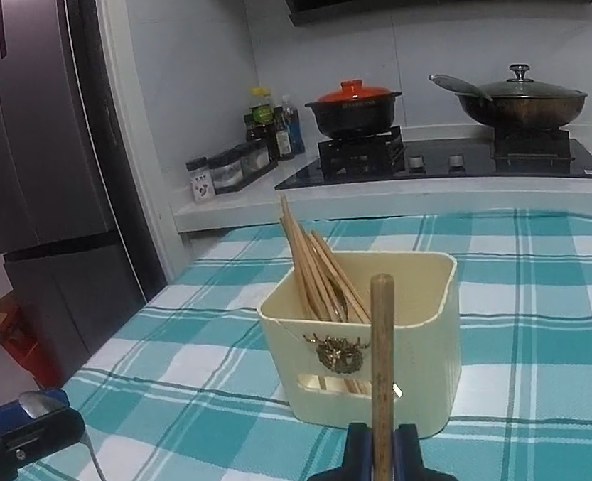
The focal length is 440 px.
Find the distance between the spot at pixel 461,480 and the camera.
28.7 cm
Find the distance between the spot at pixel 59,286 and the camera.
133.5 cm
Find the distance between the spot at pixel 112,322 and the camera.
126.8 cm
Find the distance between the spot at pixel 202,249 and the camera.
108.7 cm
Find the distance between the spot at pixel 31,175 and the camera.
117.3 cm
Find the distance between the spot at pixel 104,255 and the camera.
115.1 cm
